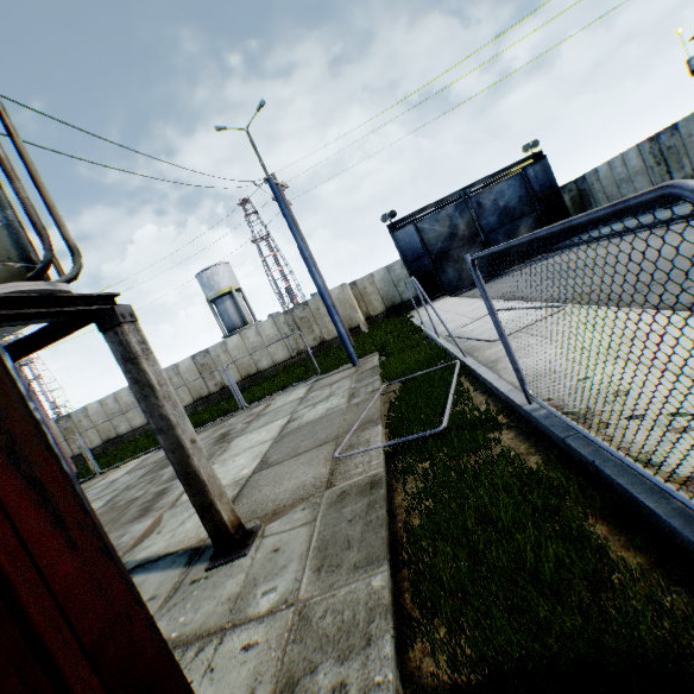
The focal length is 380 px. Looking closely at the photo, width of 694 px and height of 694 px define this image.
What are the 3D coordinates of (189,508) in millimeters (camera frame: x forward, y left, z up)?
(7501, 3086, -3150)

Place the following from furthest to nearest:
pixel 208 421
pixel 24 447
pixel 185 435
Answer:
pixel 208 421
pixel 185 435
pixel 24 447

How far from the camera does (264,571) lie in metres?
4.28

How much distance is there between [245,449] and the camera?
995cm

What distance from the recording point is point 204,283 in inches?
1656

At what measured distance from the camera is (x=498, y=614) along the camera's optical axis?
8.38 ft

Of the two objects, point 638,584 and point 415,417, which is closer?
point 638,584

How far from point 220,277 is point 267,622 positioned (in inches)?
1654

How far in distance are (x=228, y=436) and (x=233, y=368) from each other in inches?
507

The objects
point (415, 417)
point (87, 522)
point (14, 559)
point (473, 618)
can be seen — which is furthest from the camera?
point (415, 417)

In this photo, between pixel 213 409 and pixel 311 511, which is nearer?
pixel 311 511

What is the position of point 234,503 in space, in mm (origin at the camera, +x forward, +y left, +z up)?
(6656, 1953, -2712)

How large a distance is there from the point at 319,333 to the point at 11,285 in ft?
68.3

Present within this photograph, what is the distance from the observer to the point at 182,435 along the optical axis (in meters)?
4.79

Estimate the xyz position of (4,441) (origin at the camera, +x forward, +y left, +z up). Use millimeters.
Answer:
(1199, 1079, -297)

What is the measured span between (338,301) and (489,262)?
11.0 metres

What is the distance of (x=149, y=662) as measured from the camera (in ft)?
4.42

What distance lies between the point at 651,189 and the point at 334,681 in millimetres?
3436

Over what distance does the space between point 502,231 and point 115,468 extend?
26.3 metres

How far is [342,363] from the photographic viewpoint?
1717 centimetres

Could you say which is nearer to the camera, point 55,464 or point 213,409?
point 55,464

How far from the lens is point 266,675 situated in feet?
9.64

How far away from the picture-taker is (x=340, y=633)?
3.00m
